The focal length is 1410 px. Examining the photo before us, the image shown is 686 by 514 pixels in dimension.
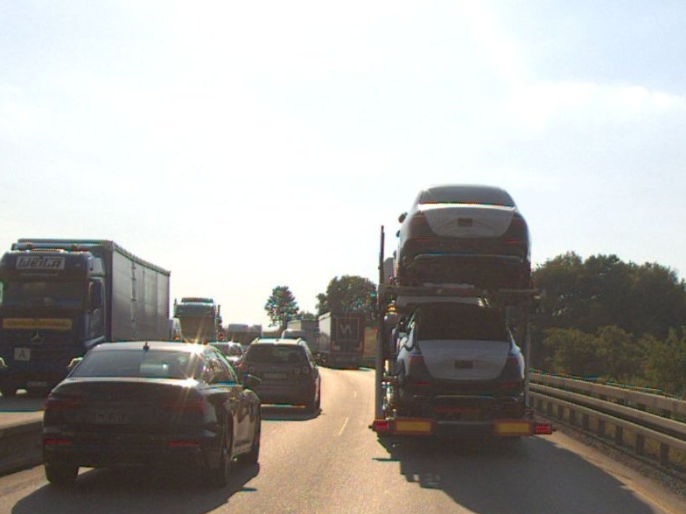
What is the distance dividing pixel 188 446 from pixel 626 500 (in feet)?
14.4

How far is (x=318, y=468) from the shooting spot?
680 inches

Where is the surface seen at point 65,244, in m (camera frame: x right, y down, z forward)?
(-7.64, -0.32, 40.10)

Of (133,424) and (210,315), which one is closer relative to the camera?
(133,424)

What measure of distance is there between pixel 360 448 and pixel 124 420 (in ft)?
24.1

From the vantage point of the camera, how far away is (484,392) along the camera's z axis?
21.0m

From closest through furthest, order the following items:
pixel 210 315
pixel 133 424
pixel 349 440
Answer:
pixel 133 424 → pixel 349 440 → pixel 210 315

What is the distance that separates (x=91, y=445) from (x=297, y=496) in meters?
2.05

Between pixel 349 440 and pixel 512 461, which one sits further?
pixel 349 440

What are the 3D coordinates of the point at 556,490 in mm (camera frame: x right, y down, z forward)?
(2267, 2385, 14891)

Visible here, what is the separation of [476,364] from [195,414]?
6.38 metres

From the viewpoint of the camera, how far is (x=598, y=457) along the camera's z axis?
63.3 ft

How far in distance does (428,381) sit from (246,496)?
5523 mm

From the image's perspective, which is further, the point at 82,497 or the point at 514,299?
the point at 514,299

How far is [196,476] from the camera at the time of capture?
46.0ft

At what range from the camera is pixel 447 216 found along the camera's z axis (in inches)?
759

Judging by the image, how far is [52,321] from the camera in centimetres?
3701

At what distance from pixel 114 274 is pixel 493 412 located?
21.4 metres

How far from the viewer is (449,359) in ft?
62.8

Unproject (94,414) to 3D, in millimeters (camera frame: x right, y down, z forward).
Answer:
(-2340, 1426, 13575)

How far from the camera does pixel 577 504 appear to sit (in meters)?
13.6

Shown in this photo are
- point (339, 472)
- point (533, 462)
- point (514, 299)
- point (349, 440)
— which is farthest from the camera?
point (514, 299)

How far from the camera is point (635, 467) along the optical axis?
58.8 feet
